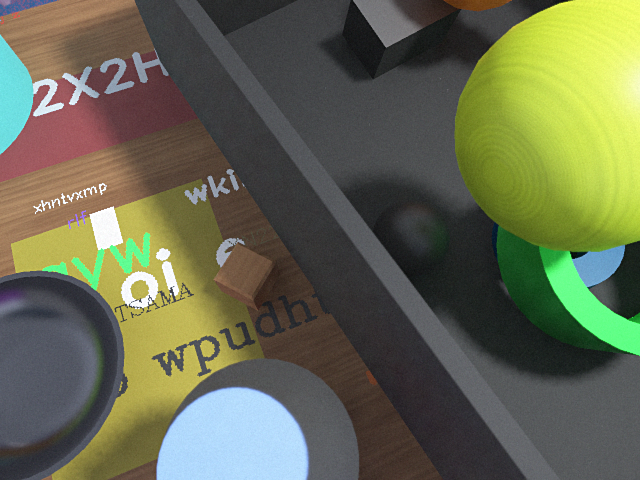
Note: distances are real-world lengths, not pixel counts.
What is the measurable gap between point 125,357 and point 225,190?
0.11 m

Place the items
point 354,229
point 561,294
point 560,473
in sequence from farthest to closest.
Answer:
point 560,473, point 561,294, point 354,229

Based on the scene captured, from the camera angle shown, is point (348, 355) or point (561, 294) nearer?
point (561, 294)

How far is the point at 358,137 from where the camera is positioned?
0.31m

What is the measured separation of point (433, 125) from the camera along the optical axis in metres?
0.31

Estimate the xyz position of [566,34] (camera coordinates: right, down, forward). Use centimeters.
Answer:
(7.0, -5.9, 14.3)

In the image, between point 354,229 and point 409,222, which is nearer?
point 354,229

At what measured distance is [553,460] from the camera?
239 millimetres

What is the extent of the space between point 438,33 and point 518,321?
18.5 centimetres

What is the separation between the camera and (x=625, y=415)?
0.25 meters

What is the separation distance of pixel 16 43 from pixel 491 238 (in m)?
0.34

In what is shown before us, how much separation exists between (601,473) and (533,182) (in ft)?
0.55

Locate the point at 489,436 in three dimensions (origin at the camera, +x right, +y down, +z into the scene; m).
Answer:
(0.047, 0.054, 0.139)

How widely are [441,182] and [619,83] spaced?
0.534ft

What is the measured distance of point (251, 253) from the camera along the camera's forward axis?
0.845 ft

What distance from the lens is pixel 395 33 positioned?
293 millimetres

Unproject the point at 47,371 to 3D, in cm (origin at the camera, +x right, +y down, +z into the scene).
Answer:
(-13.8, 6.7, 25.5)

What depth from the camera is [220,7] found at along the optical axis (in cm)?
31.9

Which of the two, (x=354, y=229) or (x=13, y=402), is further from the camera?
(x=13, y=402)

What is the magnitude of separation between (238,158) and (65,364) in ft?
0.45

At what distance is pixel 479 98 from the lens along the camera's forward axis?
0.531ft

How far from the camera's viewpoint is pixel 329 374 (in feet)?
0.84

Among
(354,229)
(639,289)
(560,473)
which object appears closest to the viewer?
(354,229)
